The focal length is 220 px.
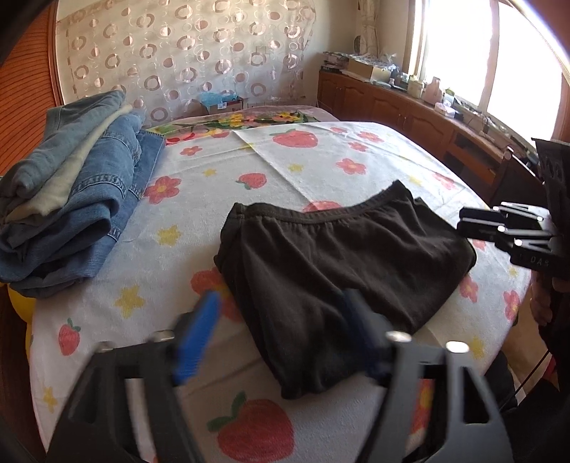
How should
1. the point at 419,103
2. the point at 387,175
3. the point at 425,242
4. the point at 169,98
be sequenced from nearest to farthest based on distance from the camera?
the point at 425,242, the point at 387,175, the point at 419,103, the point at 169,98

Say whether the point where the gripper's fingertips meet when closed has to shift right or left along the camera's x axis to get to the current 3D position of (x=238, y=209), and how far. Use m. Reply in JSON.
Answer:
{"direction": "left", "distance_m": 0.034}

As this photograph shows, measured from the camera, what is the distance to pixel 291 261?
137 millimetres

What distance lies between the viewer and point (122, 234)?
0.189 m

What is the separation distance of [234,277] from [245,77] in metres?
2.003

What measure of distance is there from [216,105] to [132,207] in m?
1.678

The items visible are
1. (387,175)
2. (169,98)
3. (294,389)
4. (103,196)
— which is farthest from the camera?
(169,98)

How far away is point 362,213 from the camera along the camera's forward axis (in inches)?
7.61

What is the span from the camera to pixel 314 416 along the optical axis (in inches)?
4.00

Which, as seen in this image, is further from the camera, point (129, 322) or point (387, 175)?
point (387, 175)

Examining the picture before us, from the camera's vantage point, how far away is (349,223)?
17.6 centimetres

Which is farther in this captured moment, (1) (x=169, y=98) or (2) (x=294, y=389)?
(1) (x=169, y=98)

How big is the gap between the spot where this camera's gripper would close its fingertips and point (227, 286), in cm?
4.9

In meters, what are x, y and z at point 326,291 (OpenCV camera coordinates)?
(0.027, 0.030, 0.125)

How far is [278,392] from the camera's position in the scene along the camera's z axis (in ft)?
0.369

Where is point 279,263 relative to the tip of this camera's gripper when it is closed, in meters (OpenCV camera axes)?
(0.000, -0.021, 0.006)

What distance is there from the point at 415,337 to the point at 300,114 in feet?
4.426

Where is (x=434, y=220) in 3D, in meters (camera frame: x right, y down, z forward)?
(0.154, -0.020, 0.182)

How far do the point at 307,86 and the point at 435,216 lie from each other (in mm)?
2152

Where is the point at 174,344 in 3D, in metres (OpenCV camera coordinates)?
(-0.038, 0.038, 0.068)

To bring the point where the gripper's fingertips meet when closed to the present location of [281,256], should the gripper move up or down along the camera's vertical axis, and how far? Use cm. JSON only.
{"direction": "up", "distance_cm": 2.5}

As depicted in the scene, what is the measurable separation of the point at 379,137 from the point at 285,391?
435 mm

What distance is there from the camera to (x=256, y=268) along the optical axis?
128 millimetres

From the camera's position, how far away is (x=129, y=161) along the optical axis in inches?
6.90

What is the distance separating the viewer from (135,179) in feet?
0.696

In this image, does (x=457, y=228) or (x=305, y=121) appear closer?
(x=457, y=228)

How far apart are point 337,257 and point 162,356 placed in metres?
0.126
